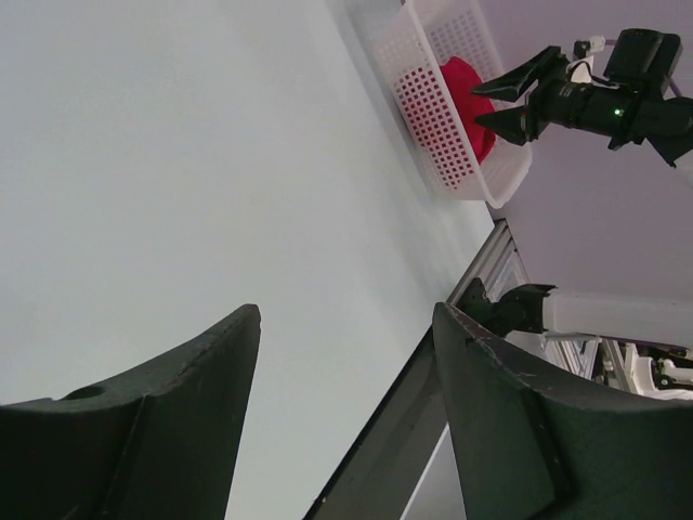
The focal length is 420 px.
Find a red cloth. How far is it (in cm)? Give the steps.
Pixel: (460, 76)
Edge pixels: (454, 58), (491, 148)
Size in pixels = √((491 − 454)² + (148 − 58)²) = 97 px
True size ≈ 16.6 cm
Distance from the camera = focal length × true size / size in pixels = 420 × 16.6 / 97 = 71.9 cm
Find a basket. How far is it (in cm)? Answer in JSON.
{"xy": [431, 118], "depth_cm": 65.5}
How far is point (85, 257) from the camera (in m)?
0.330
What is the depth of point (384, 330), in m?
0.580
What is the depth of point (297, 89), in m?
0.530
